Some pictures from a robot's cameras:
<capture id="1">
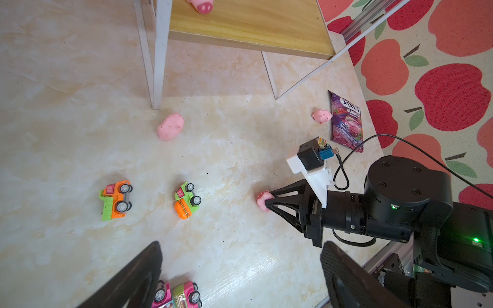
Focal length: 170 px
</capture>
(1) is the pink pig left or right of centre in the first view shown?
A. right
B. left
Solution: B
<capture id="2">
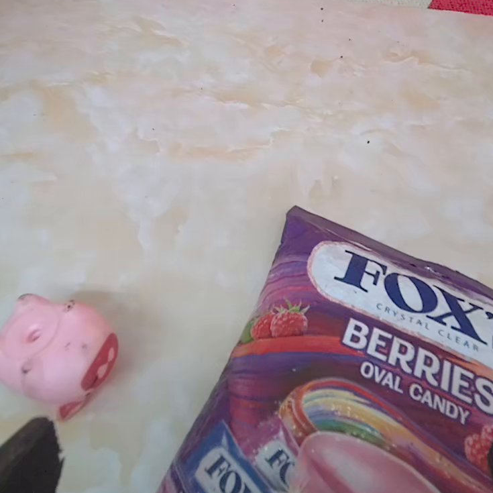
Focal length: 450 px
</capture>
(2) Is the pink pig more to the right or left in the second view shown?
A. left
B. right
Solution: A
